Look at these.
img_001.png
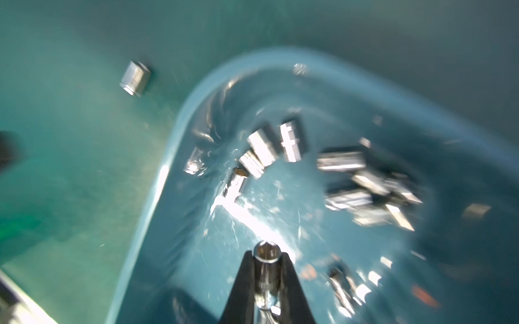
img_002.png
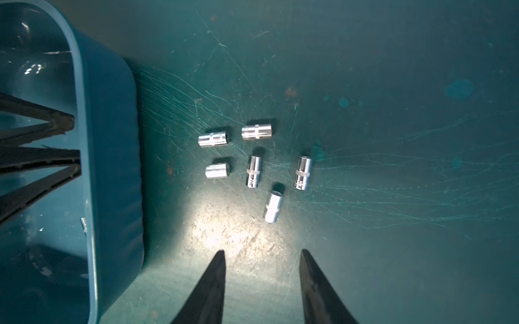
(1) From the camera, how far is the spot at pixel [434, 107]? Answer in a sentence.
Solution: The photo places the spot at pixel [434, 107] at a depth of 0.159 m.
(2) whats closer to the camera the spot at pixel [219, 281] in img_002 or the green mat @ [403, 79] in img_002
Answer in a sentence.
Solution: Of the spot at pixel [219, 281] in img_002 and the green mat @ [403, 79] in img_002, the camera is closer to the spot at pixel [219, 281] in img_002.
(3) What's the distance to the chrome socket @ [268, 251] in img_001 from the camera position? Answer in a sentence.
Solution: The chrome socket @ [268, 251] in img_001 appears at a camera distance of 0.092 m.
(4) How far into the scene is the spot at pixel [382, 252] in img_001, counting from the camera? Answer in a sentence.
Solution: The depth of the spot at pixel [382, 252] in img_001 is 0.145 m.
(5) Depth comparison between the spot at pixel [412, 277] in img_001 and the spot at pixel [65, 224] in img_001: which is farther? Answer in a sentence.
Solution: Between the spot at pixel [412, 277] in img_001 and the spot at pixel [65, 224] in img_001, the greater distance from the camera belongs to the spot at pixel [65, 224] in img_001.
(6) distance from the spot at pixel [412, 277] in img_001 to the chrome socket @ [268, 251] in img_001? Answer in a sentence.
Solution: The distance of the spot at pixel [412, 277] in img_001 from the chrome socket @ [268, 251] in img_001 is about 0.106 m.
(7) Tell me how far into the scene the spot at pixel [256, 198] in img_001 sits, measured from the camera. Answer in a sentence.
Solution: The camera is separated from the spot at pixel [256, 198] in img_001 by 0.157 m.
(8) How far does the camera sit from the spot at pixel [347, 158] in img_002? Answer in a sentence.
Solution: The depth at the spot at pixel [347, 158] in img_002 is 0.171 m.
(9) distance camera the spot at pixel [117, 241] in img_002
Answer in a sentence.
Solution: The distance from the camera to the spot at pixel [117, 241] in img_002 is 0.155 m.
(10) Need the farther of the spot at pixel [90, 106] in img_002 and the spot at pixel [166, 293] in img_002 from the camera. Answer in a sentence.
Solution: For the spot at pixel [90, 106] in img_002 versus the spot at pixel [166, 293] in img_002, the deeper object is the spot at pixel [166, 293] in img_002.
